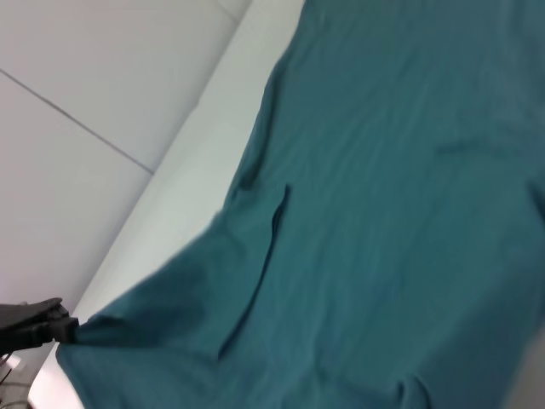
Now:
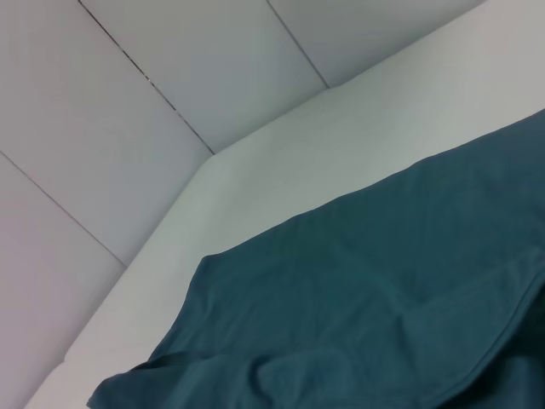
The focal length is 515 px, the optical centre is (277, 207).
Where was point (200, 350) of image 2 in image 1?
[313, 65]
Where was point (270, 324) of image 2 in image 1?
[374, 28]
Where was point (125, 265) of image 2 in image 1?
[236, 32]
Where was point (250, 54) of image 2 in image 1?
out of view
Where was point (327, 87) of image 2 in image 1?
out of view
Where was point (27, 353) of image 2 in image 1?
[168, 107]
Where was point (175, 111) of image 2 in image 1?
out of view
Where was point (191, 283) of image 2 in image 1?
[299, 24]
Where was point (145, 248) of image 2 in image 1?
[252, 14]
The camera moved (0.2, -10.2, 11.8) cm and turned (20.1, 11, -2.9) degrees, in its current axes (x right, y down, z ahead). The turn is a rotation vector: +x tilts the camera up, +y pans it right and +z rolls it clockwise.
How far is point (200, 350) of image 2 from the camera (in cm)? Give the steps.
Same point in image 1: (313, 65)
Lens distortion: small
Without the rotation = (313, 65) rotated by (-20.1, -11, 2.9) degrees = (216, 249)
Parallax in y = 249 - 350 = -101 px
Pixels from centre = 249 - 207 = 42 px
Depth = (focal length · move down - pixels from centre · move ahead) / parallax = (515 · (-10.2) - 42 · 11.8) / (-101) = (-5253 - 495.6) / (-101) = -5748.6 / (-101) = 56.9 cm
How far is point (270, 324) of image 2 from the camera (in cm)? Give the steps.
Same point in image 1: (374, 28)
Lens distortion: small
Without the rotation = (374, 28) rotated by (-20.1, -11, 2.9) degrees = (274, 220)
Parallax in y = 220 - 324 = -104 px
Pixels from centre = 220 - 207 = 13 px
Depth = (focal length · move down - pixels from centre · move ahead) / parallax = (515 · (-10.2) - 13 · 11.8) / (-104) = (-5253 - 153.4) / (-104) = -5406.4 / (-104) = 52.0 cm
